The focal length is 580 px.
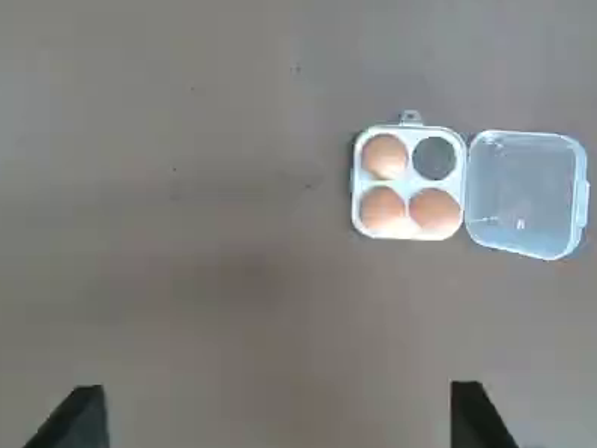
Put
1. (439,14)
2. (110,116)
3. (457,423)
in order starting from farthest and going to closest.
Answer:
1. (110,116)
2. (439,14)
3. (457,423)

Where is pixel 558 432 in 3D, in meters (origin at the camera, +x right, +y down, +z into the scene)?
(0.261, 0.209, 0.590)

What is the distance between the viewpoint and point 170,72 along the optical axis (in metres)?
0.56

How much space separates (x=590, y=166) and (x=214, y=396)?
1.429ft

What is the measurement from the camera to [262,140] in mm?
563

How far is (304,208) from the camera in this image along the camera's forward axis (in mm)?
571

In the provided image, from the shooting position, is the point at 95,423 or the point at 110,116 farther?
the point at 110,116

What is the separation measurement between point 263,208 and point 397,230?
135 millimetres

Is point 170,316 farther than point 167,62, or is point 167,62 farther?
point 170,316

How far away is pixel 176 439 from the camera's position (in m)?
0.62

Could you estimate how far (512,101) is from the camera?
1.761 feet

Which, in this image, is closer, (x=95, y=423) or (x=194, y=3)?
(x=95, y=423)

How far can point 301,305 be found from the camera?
588 millimetres

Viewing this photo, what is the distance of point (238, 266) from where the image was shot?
58.7 cm

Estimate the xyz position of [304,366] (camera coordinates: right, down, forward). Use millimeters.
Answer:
(6, 142, 598)

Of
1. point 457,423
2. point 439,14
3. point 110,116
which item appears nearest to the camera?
point 457,423

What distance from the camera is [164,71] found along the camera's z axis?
55.8 cm

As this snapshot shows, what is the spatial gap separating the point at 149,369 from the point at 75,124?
259mm

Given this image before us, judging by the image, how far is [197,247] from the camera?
0.59m

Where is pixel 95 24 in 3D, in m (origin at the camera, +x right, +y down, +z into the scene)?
(-0.197, -0.193, 0.556)

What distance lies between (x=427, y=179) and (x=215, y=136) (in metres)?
0.21

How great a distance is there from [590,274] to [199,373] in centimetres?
40.1

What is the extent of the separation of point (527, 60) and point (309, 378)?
37.6 centimetres
